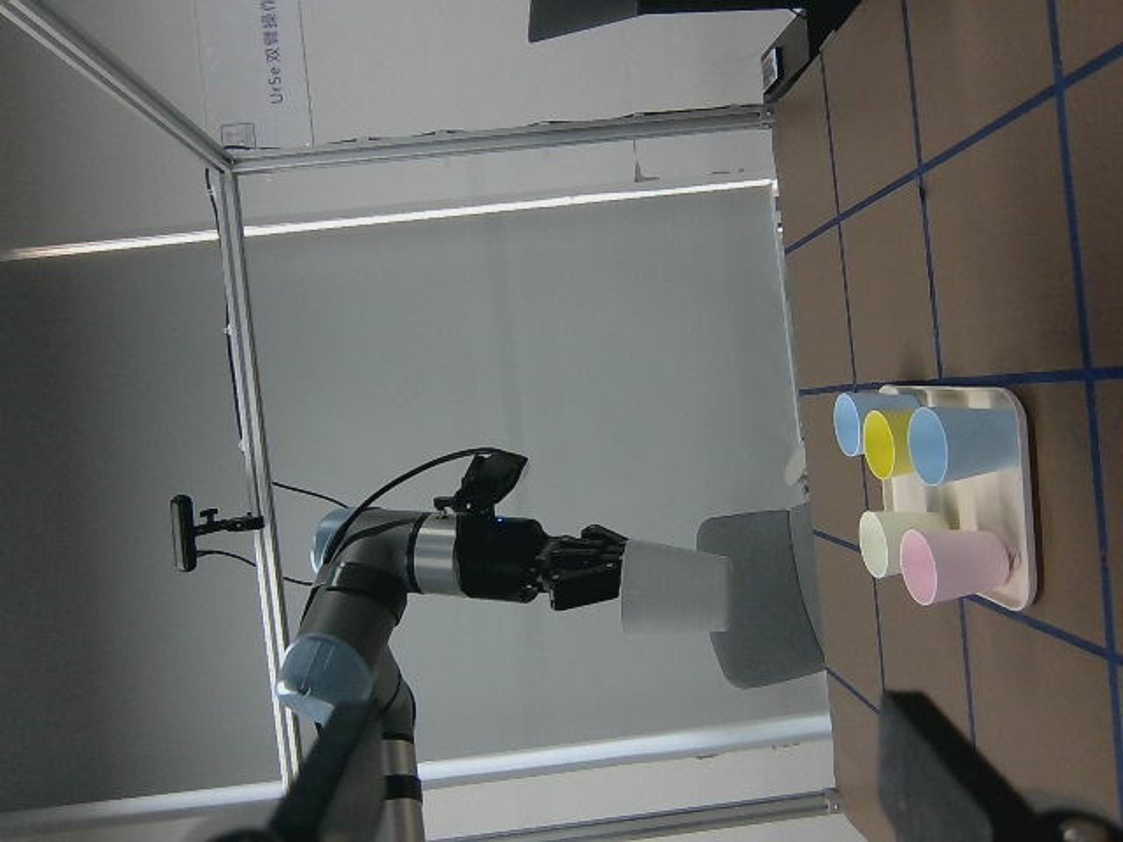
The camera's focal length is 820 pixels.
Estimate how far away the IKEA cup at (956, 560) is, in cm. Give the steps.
Real size ≈ 6.6 cm
Opposite edges: (956, 530), (956, 597)
Apparent size = 597 - 530 = 67 px
Depth = focal length · real size / apparent size = 820 · 6.6 / 67 = 80.8 cm
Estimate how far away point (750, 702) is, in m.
2.54
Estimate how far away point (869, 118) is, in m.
1.02
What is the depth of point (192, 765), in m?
2.50
